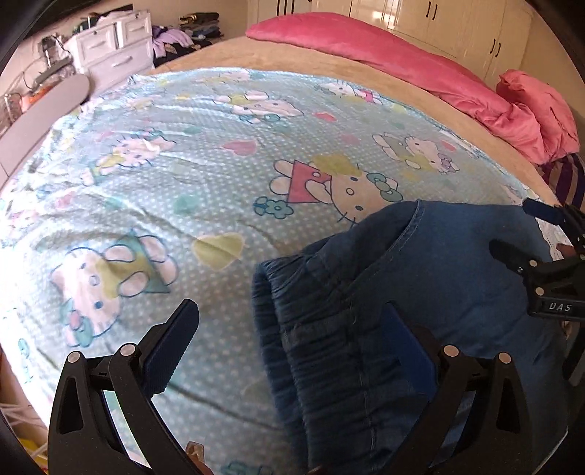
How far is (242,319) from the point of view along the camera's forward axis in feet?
0.398

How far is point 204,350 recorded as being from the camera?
108 millimetres

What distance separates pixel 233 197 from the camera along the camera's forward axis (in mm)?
171

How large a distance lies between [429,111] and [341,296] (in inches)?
19.39

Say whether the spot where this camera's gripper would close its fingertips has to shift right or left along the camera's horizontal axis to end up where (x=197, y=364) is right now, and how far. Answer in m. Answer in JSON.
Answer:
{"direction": "left", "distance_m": 0.051}

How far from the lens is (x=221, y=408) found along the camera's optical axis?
90 mm

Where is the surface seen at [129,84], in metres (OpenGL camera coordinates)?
(-0.394, 0.383, -0.337)

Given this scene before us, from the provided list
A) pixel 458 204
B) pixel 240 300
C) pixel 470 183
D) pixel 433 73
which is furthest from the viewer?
pixel 433 73

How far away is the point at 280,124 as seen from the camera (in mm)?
237

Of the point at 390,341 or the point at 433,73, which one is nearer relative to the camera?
the point at 390,341

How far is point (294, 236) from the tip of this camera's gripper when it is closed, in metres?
0.045

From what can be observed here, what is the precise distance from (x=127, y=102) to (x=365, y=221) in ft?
1.482

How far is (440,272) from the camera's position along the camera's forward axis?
5.05 inches

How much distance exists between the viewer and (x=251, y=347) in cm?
11.3

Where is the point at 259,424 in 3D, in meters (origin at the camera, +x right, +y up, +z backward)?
(-0.016, -0.097, -0.088)

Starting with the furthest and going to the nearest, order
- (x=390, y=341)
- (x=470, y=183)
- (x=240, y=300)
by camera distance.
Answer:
(x=470, y=183) > (x=240, y=300) > (x=390, y=341)

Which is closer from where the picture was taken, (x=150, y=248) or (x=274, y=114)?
(x=150, y=248)

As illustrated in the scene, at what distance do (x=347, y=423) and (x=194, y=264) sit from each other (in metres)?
0.131

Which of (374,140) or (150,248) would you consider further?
(374,140)

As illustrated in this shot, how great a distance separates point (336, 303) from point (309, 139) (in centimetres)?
17.9

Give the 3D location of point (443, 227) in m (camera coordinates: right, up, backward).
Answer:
(0.119, 0.011, -0.146)

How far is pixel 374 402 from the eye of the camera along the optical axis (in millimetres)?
87

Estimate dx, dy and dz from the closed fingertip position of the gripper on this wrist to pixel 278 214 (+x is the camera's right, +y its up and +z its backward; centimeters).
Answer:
(-0.9, 5.4, -3.5)

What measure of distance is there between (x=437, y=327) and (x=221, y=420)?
137 mm

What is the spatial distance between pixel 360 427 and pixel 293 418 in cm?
3.5

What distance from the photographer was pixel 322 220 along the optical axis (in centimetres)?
16.7

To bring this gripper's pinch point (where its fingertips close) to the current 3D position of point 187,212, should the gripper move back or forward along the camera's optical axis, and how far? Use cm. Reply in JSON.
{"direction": "forward", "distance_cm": 2.9}
